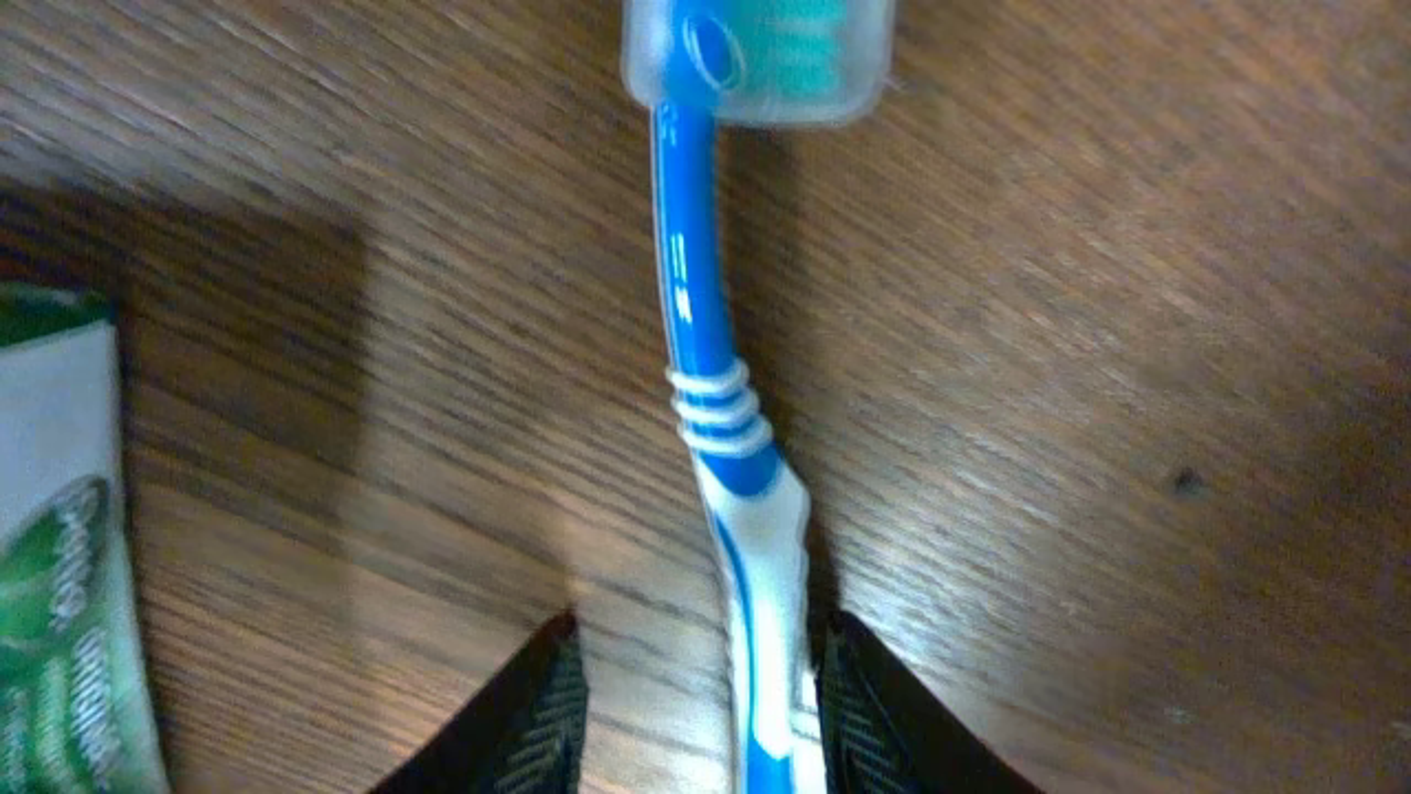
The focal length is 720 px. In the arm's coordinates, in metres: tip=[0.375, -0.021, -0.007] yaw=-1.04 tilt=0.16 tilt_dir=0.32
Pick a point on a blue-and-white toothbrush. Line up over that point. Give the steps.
Blue-and-white toothbrush: pixel (746, 62)
Where the gripper would land: (700, 639)
Error right in the image ≈ 0.003 m
Error up in the image ≈ 0.071 m
Image right, in the arm's axes = (cos(yaw), sin(yaw)) = (cos(-1.04), sin(-1.04)) = (0.506, -0.862)
Image up, in the arm's axes = (-sin(yaw), cos(yaw)) = (0.862, 0.506)
Move = error right × image right + error up × image up = 0.003 × (0.506, -0.862) + 0.071 × (0.862, 0.506) = (0.063, 0.033) m
Target = tip + move = (0.375, -0.021) + (0.063, 0.033) = (0.438, 0.012) m
Length of the move = √(0.063² + 0.033²) = 0.071 m
Already lined up (within 0.02 m)? 0.071 ≥ 0.02, so no
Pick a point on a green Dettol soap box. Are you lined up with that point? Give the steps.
Green Dettol soap box: pixel (76, 706)
Where the gripper would land: (700, 639)
Error right in the image ≈ -0.070 m
Error up in the image ≈ 0.004 m
Image right, in the arm's axes = (cos(yaw), sin(yaw)) = (cos(-1.04), sin(-1.04)) = (0.506, -0.862)
Image up, in the arm's axes = (-sin(yaw), cos(yaw)) = (0.862, 0.506)
Move = error right × image right + error up × image up = -0.070 × (0.506, -0.862) + 0.004 × (0.862, 0.506) = (-0.032, 0.062) m
Target = tip + move = (0.375, -0.021) + (-0.032, 0.062) = (0.343, 0.041) m
Length of the move = √((-0.032)² + 0.062²) = 0.070 m
Lined up (within 0.02 m)? 0.070 ≥ 0.02, so no
